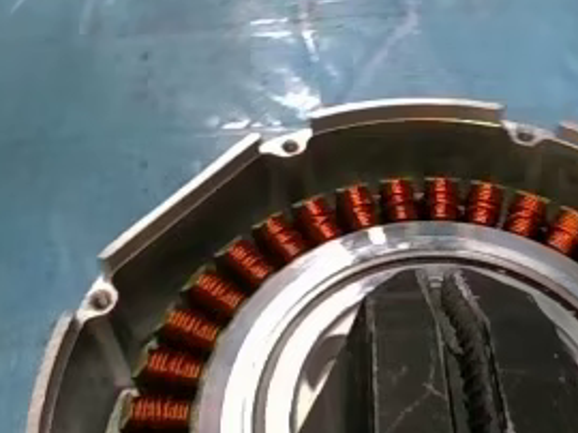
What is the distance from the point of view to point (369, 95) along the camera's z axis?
0.17 metres

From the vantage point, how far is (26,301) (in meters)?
0.14

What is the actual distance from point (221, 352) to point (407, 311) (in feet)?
0.10

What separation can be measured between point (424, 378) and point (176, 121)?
0.11 m

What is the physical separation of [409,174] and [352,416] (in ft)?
0.19

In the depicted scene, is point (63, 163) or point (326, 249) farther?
point (63, 163)

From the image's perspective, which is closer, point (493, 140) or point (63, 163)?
point (493, 140)

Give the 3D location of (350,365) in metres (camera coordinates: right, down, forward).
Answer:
(0.006, 0.014, 0.082)

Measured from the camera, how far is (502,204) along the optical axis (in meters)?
0.12

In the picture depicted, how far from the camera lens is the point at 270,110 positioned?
0.562 feet

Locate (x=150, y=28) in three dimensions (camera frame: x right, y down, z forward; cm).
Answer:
(-3.0, -4.1, 18.8)

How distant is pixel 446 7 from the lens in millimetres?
191

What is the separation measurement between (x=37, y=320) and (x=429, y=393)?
0.09 metres

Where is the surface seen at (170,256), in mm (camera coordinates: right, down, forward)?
(-16, 5, 116)

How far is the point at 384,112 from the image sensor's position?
12.2 centimetres

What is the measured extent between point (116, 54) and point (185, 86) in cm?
1.8

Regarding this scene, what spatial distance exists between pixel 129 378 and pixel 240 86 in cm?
7.9

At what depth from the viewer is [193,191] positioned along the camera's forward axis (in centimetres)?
11.5

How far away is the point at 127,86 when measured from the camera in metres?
0.18

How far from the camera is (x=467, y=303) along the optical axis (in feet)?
0.29
